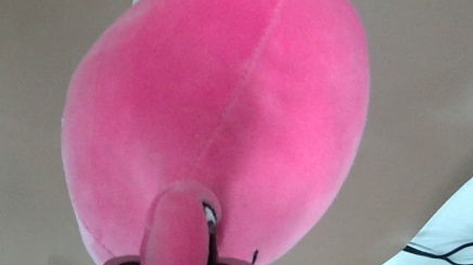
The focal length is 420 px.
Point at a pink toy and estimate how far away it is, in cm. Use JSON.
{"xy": [216, 102], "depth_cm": 14.8}
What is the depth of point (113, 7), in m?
0.55
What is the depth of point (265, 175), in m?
0.15
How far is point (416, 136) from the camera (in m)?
0.62
